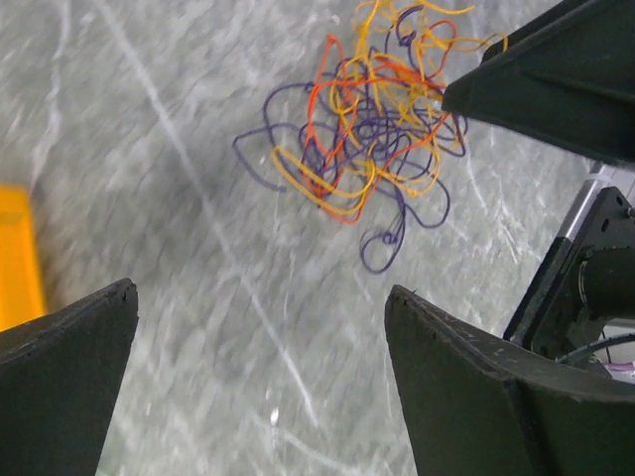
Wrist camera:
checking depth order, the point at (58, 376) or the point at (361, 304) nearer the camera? The point at (58, 376).
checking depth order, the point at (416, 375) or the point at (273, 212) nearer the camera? The point at (416, 375).
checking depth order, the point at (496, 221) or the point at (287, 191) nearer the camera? The point at (287, 191).
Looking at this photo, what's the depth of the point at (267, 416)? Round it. About 11 inches.
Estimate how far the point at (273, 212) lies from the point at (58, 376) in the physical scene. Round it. About 8 inches.
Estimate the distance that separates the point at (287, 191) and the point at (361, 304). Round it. About 4 inches.
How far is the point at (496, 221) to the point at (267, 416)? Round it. About 10 inches.
